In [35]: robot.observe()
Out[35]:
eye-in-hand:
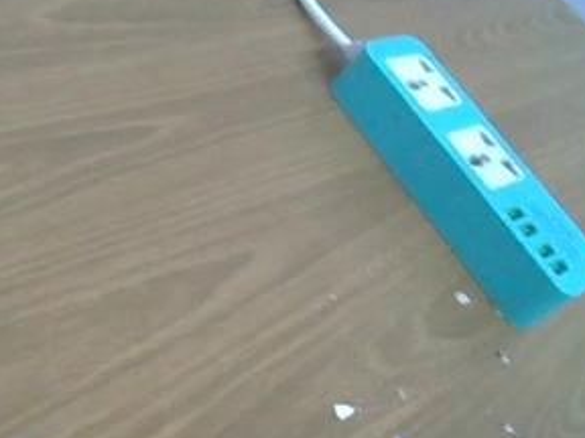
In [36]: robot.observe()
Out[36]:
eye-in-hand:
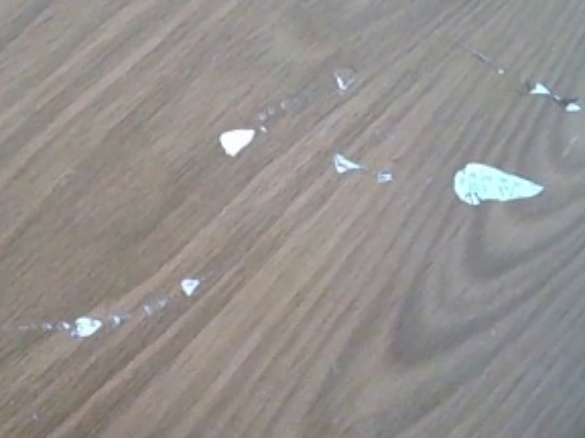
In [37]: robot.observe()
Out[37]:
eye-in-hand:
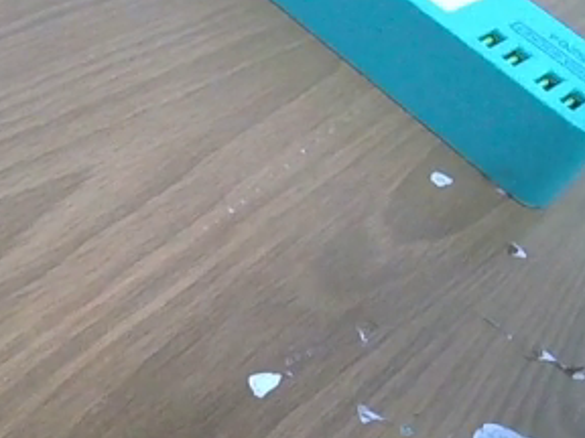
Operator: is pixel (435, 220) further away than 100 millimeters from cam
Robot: Yes
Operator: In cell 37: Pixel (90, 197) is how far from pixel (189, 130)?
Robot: Just about 43 millimeters.
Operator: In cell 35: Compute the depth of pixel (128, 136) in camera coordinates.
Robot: Roughly 336 millimeters.
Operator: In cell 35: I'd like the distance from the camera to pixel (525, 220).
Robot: Estimated at 395 millimeters.
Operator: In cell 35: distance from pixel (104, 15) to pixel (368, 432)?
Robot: About 224 millimeters apart.
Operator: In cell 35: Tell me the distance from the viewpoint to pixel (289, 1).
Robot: I'd estimate 468 millimeters.
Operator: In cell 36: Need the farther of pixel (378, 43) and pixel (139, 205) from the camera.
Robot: Pixel (378, 43) is the more distant one.
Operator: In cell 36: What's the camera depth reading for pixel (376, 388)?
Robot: Roughly 168 millimeters from the viewpoint.
